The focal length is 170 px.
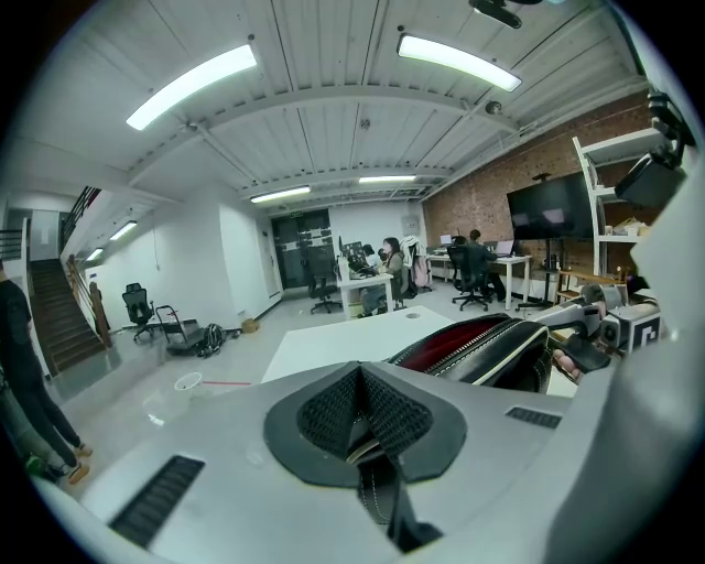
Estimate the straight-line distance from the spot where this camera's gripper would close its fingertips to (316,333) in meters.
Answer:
0.55

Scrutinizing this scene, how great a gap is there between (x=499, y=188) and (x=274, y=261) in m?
5.57

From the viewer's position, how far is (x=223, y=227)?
2.42 metres

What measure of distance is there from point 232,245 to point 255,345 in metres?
1.94

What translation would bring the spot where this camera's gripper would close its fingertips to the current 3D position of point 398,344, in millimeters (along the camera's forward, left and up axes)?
(349, -112, -129)

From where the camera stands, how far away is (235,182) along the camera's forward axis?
8.448ft

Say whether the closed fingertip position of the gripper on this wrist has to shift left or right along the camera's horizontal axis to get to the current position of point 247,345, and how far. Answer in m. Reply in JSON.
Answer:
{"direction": "left", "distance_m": 1.645}

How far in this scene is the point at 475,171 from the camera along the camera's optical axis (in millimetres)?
2653

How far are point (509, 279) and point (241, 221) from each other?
4.96 metres

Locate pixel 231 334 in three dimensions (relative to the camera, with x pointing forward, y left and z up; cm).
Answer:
(249.0, 223.1, -94.1)

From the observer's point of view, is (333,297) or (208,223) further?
(333,297)

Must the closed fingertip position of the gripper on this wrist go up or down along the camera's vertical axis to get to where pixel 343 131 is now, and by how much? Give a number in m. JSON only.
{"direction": "up", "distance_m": 2.257}

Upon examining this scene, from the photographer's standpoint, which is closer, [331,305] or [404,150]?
[404,150]

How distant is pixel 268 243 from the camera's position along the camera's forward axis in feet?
14.02

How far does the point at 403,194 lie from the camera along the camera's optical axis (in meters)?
4.54

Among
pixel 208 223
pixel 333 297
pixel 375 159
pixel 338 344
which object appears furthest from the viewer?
pixel 333 297

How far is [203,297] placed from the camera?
7.916 ft

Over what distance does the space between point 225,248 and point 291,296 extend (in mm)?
2525

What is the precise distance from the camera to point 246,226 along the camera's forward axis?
3.21 metres

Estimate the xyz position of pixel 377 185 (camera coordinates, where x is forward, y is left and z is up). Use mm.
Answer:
(3946, -531, 2502)

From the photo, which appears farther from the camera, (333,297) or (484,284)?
(333,297)

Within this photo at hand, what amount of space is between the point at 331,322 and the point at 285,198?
3351 mm

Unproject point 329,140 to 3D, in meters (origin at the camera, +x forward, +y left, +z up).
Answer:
(2.108, 0.418, 2.203)

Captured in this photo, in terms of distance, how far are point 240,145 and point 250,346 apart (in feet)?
9.61

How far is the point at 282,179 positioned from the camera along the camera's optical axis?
3018mm

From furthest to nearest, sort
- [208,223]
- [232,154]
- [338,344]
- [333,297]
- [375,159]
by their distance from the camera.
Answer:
1. [333,297]
2. [375,159]
3. [208,223]
4. [232,154]
5. [338,344]

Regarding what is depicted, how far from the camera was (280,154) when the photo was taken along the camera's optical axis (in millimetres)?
2205
